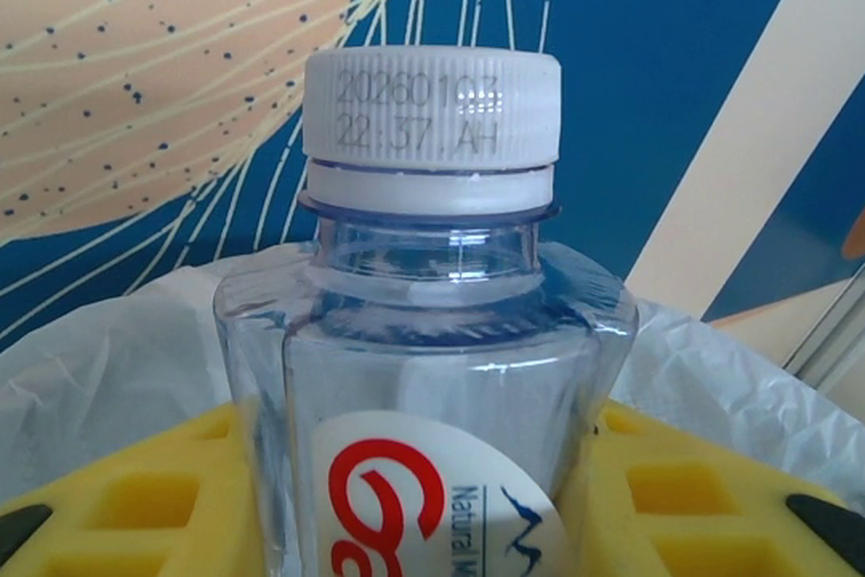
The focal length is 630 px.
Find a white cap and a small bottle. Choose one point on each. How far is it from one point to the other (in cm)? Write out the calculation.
White cap: at (466, 119), depth ≈ 7.0 cm
Small bottle: at (425, 359), depth ≈ 6.2 cm
Gap across the image ≈ 2.5 cm
Depth gap = 7.0 - 6.2 = 0.8 cm
Total distance = sqrt(gap across the image^2 + depth gap^2) = sqrt(2.5^2 + 0.8^2) = 2.6 cm
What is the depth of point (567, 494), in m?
0.070
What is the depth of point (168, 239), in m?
0.207
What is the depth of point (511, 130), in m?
0.072
